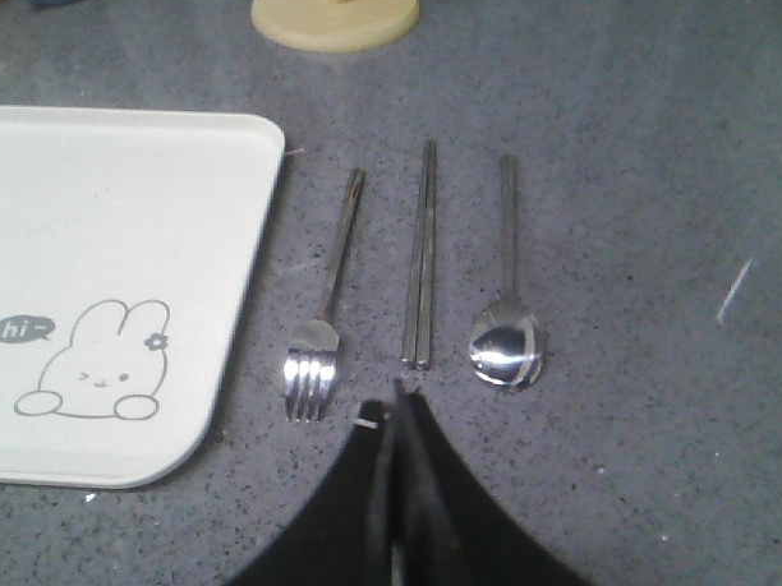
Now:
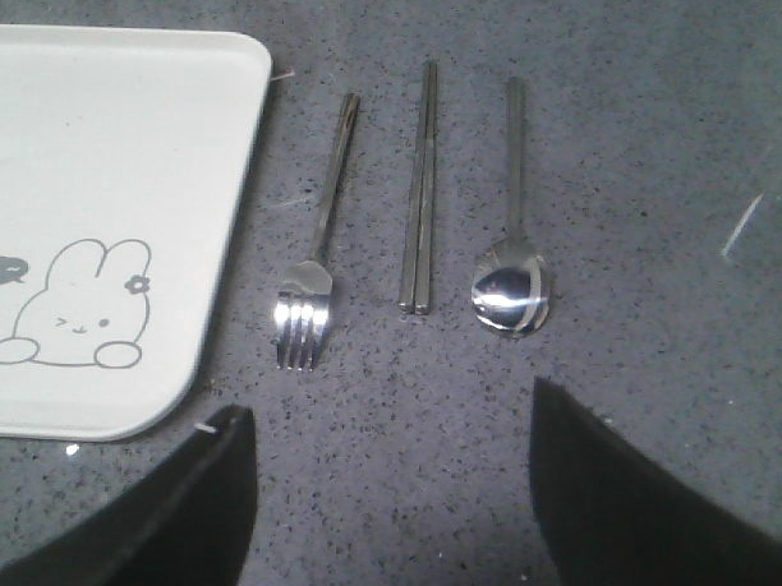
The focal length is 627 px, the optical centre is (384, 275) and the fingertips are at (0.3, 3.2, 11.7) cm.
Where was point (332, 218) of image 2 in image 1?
[339, 280]
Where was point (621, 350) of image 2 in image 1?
[612, 404]
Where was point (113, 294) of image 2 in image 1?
[133, 350]
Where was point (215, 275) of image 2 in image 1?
[229, 333]
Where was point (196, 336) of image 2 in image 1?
[210, 390]
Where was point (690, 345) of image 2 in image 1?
[677, 400]
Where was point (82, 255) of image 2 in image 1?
[105, 315]
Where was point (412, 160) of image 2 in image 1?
[413, 228]
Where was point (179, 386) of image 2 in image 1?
[193, 436]
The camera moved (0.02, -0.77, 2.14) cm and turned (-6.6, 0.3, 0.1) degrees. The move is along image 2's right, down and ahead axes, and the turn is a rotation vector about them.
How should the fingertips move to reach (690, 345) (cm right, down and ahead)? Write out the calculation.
Match in image 1: (677, 400)
Lens distortion: small
Without the rotation = (677, 400) rotated by (6.6, -0.3, -0.1) degrees = (669, 326)
Shift in x = 669 - 690 = -21 px
Pixels from centre = 669 - 384 = 285 px
Depth = (focal length * move right - pixels from centre * move ahead) / shift = (627 * 0.02 - 285 * 2.14) / (-21) = (12.54 - 609.9) / (-21) = -597.36 / (-21) = 28.4 cm
Right of the camera = (x - centre x) * depth / focal length = (690 - 384) * 28.4 / 627 = 13.9 cm
Down from the camera = (y - centre y) * depth / focal length = (345 - 275) * 28.4 / 627 = 3.2 cm
Offset = (right, down, depth) - fingertips = (13.9, 3.2, 28.4) - (0.3, 3.2, 11.7) = (13.6, 0.0, 16.7) cm
Would closing now pinch that exact spot? no
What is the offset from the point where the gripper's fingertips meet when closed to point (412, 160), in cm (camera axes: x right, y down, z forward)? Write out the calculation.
Match in image 1: (413, 228)
Lens distortion: small
Without the rotation = (413, 228) rotated by (6.6, -0.3, -0.1) degrees = (410, 154)
Shift in y = 154 - 160 = -6 px, too small to triangulate
Depth by eye ~ 35.0 cm
Right of the camera = (x - centre x) * depth / focal length = (412 - 384) * 35.0 / 627 = 1.6 cm
Down from the camera = (y - centre y) * depth / focal length = (160 - 275) * 35.0 / 627 = -6.4 cm
Offset = (right, down, depth) - fingertips = (1.6, -6.4, 35.0) - (0.3, 3.2, 11.7) = (1.3, -9.6, 23.3) cm
Would closing now pinch that exact spot? no
